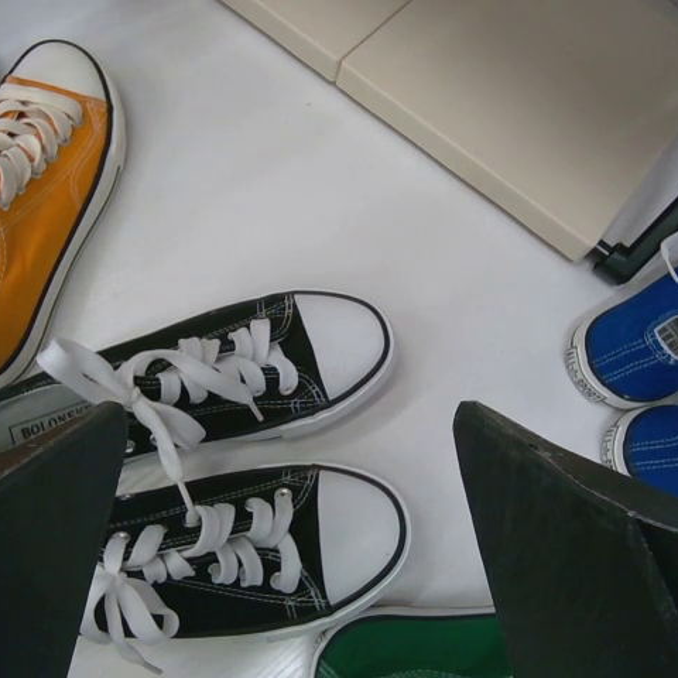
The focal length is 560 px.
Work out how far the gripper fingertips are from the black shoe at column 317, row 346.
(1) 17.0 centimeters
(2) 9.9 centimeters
(1) 17.0 centimeters

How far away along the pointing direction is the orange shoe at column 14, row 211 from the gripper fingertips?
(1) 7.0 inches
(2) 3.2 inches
(1) 7.0 inches

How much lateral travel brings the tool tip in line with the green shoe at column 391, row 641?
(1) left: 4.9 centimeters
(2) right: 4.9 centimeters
(2) right: 4.9 centimeters

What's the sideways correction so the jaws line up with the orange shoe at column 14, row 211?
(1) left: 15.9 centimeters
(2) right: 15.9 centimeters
(1) left: 15.9 centimeters

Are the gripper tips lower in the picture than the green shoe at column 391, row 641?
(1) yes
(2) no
(2) no

